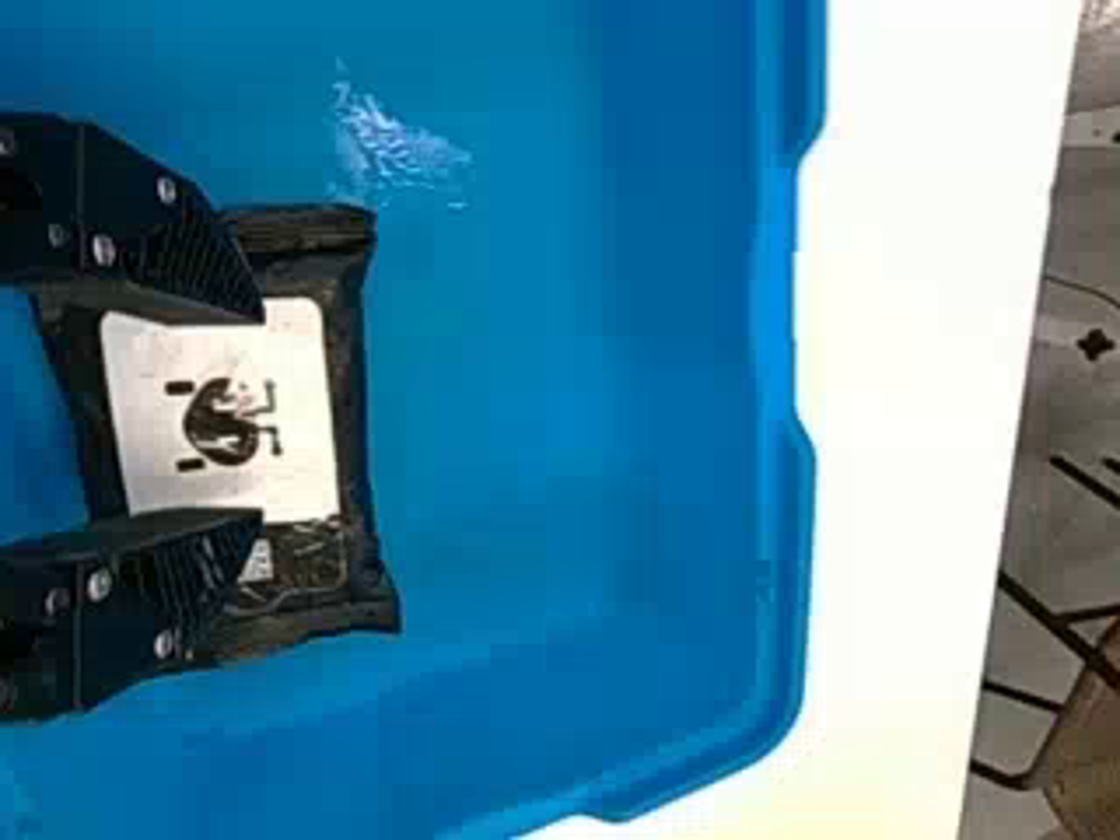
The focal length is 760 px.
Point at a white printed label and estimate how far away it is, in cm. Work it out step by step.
Pixel: (218, 390)
Edge pixels: (118, 428), (327, 406)
Size in the image = √((327 − 118)² + (428 − 406)²) = 210 px
Real size ≈ 5.6 cm
Depth = focal length × real size ÷ size in the image = 760 × 5.6 ÷ 210 = 20.3 cm
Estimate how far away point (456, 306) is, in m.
0.248
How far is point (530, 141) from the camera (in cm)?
23.9
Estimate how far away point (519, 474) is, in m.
0.278
